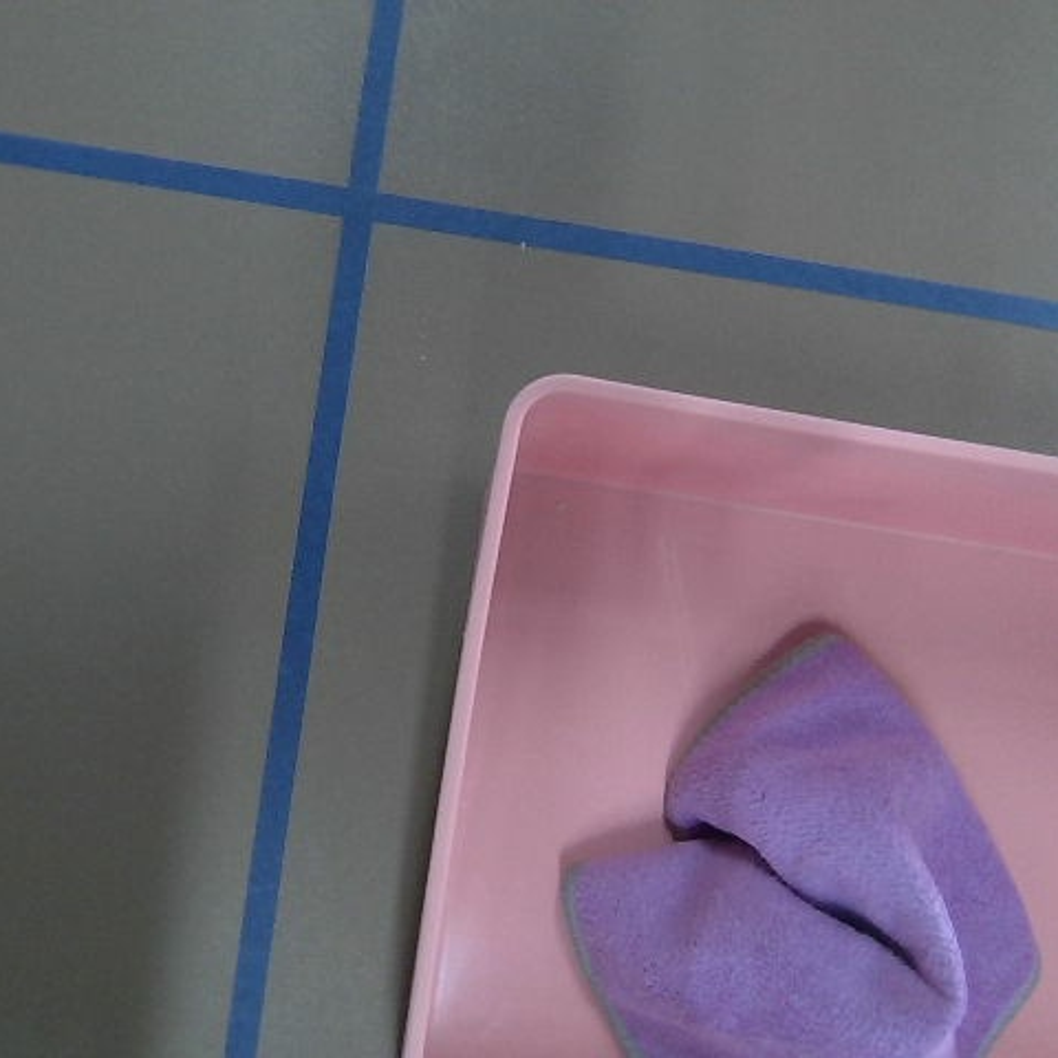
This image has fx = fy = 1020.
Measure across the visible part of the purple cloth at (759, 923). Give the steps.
Physical size: about 13.4 cm
Opposite edges: (604, 1009), (971, 807)
Size in the image = sqrt((971 - 604)^2 + (1009 - 807)^2) = 419 px
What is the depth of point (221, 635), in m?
0.33
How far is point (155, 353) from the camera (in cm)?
33.7
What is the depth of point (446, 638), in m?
0.34
